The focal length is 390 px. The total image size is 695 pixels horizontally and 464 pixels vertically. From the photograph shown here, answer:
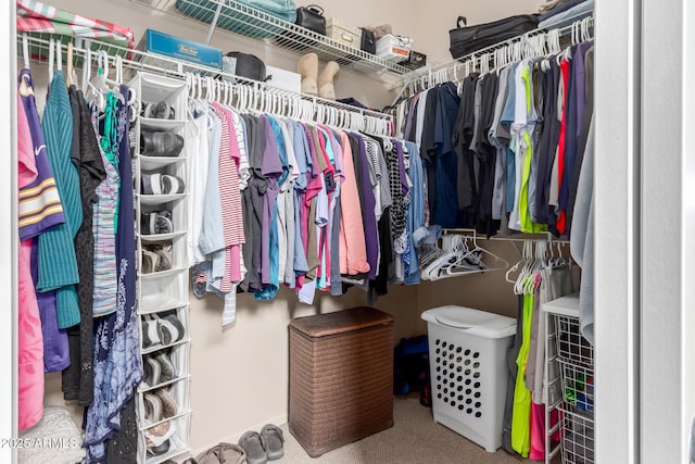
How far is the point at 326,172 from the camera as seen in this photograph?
72.9 inches

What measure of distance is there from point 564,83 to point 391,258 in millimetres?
1113

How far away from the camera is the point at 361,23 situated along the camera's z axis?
2.64 meters

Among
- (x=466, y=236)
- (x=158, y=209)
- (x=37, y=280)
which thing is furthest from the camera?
(x=466, y=236)

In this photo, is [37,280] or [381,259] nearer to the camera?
[37,280]

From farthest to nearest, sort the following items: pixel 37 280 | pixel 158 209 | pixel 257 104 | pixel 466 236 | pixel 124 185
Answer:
pixel 466 236, pixel 257 104, pixel 158 209, pixel 124 185, pixel 37 280

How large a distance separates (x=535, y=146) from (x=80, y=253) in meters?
1.86

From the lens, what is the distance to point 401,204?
212cm

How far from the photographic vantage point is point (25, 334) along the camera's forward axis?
108 cm

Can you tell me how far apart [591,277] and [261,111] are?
1.76 meters

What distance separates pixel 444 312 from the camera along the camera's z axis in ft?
7.43

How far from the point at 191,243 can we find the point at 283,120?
72 cm

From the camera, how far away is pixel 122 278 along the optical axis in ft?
4.50

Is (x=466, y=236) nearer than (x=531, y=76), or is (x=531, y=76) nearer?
(x=531, y=76)

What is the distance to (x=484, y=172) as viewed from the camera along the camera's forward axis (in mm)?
1991

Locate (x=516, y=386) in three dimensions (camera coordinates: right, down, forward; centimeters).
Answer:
(82, 75, 190)

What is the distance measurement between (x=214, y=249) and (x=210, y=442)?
1062 mm

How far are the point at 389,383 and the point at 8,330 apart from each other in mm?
2072

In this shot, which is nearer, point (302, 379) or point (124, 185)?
point (124, 185)

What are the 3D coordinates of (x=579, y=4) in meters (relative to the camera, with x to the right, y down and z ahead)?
(1.08, -1.06, 1.83)

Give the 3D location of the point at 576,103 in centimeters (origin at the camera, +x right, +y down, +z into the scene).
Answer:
(95, -53, 162)

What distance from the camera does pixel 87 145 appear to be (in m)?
1.28

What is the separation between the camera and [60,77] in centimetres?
127
